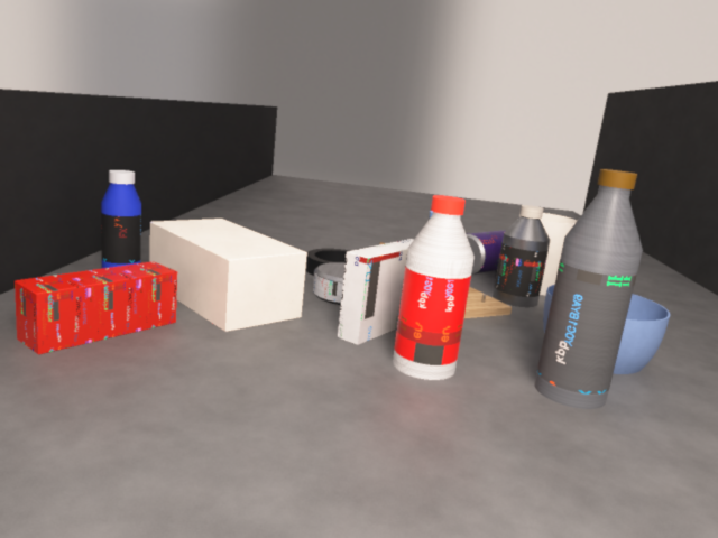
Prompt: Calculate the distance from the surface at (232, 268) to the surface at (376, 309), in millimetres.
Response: 157

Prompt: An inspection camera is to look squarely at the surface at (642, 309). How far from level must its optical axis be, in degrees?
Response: 2

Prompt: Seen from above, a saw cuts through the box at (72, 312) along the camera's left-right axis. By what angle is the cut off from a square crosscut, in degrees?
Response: 37

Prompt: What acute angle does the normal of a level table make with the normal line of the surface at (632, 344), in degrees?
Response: 83

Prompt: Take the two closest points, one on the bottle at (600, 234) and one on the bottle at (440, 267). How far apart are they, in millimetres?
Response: 77

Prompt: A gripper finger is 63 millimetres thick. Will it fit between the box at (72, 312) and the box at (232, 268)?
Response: No

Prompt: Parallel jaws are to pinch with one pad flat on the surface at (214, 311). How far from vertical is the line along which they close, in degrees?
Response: 90

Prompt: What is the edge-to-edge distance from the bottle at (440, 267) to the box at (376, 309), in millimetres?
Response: 43

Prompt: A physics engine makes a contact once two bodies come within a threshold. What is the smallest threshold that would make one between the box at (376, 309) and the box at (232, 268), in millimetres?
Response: 65

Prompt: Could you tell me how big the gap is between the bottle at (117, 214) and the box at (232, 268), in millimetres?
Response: 40

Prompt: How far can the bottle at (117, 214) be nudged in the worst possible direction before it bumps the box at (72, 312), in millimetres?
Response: 141

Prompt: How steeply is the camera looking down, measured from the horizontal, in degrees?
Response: 15

